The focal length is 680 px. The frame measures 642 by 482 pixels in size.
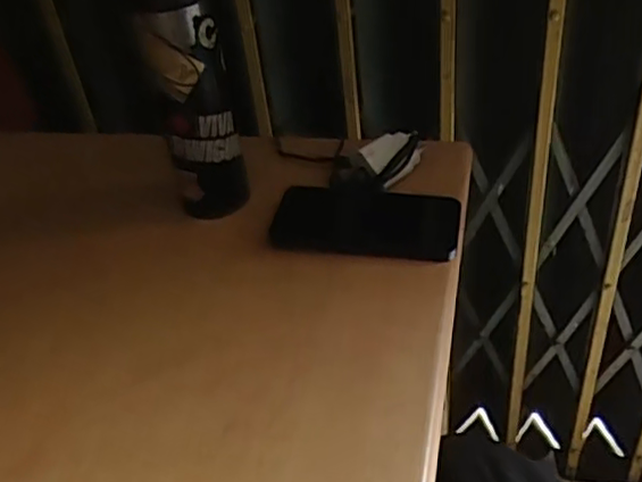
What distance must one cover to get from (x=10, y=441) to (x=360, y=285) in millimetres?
270

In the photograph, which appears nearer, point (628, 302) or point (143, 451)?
point (143, 451)

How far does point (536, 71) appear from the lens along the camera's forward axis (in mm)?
886

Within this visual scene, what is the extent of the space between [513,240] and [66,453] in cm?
66.8

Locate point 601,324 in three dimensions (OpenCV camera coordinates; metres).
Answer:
(0.399, 0.119, 0.980)

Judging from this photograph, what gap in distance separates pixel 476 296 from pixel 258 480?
65.1cm

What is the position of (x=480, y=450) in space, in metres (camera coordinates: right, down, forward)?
(0.134, 0.177, 0.578)

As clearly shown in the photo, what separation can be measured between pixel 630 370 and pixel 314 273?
28.11 inches

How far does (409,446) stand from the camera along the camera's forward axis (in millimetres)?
426

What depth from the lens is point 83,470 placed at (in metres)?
0.428

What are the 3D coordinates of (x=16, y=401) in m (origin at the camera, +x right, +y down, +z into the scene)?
(-0.215, 0.113, 0.477)

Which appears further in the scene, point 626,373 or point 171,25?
point 626,373

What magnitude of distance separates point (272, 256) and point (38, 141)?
369 mm

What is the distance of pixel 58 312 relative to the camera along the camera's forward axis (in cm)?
55.0

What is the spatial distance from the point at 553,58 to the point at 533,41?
10.9 cm

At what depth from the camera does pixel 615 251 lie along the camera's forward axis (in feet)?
3.004

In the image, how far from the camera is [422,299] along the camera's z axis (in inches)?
20.51

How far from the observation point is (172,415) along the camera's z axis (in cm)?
45.7

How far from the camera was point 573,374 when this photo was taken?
1082 millimetres

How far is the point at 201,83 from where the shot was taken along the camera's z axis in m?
0.556

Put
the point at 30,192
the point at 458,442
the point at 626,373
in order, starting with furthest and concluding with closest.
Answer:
1. the point at 626,373
2. the point at 30,192
3. the point at 458,442

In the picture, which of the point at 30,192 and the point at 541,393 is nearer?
the point at 30,192

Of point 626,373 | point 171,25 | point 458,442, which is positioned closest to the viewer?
point 171,25
